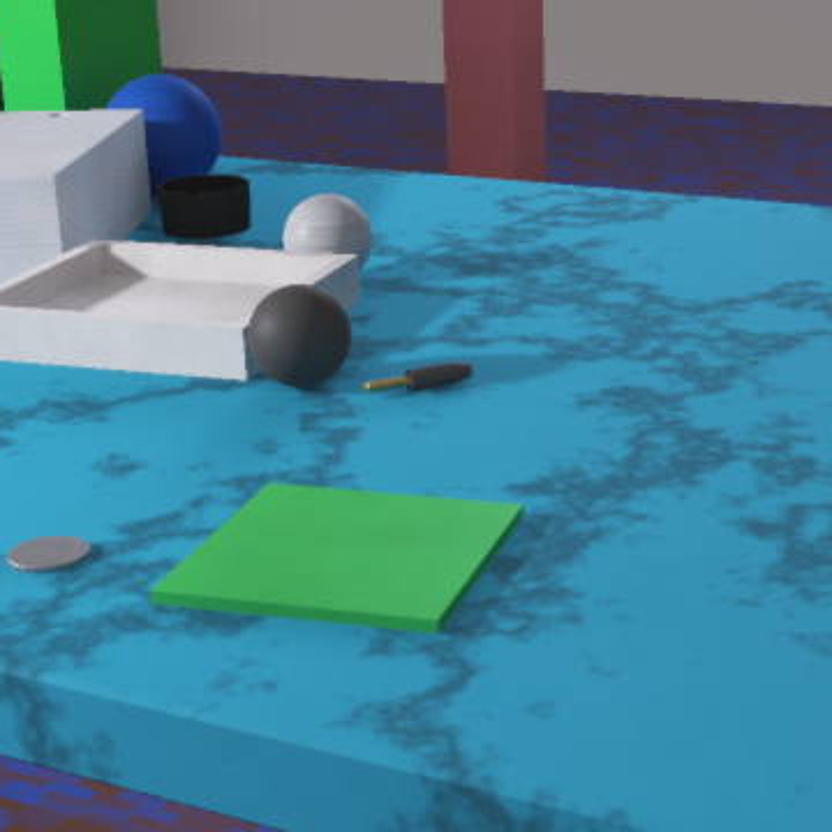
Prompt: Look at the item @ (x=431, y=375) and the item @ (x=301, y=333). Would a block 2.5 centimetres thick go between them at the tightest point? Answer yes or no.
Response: no

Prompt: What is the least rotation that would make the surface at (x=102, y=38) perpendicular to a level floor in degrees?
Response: about 0 degrees

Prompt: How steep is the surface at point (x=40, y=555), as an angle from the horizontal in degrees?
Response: about 1 degree

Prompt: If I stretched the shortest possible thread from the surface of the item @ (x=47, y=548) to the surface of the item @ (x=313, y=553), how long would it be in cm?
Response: about 3.4 centimetres

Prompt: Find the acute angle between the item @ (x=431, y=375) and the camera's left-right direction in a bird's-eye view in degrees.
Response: about 24 degrees

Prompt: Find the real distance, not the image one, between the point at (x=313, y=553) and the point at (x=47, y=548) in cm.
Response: about 8.5 centimetres

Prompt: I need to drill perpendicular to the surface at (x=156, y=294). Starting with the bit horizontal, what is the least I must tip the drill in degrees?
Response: about 90 degrees

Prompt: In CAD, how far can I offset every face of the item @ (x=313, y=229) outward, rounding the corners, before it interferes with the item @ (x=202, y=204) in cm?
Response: about 9.2 centimetres

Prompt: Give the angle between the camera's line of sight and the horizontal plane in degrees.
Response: about 19 degrees

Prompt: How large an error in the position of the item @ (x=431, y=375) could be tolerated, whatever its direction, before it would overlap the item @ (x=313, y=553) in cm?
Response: about 9.9 centimetres

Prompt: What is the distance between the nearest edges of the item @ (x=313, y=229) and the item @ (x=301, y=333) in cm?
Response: about 11.2 centimetres

